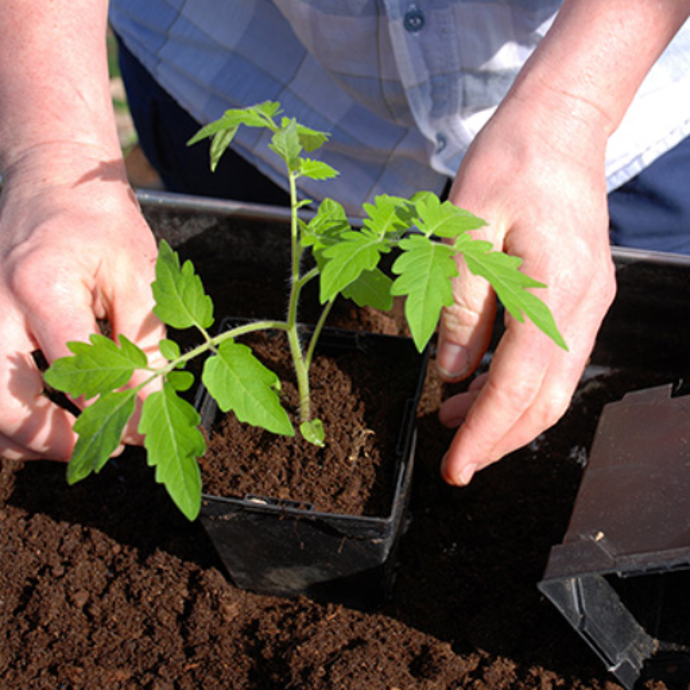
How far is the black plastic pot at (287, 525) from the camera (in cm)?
55.7
